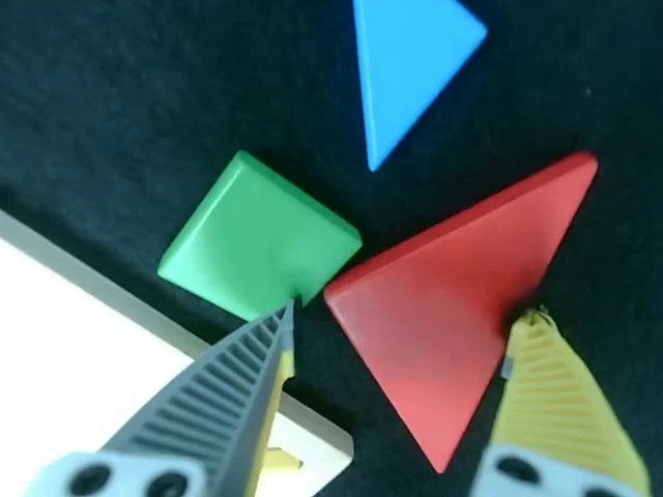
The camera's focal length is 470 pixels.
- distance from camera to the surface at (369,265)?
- Somewhere near 11.0 cm.
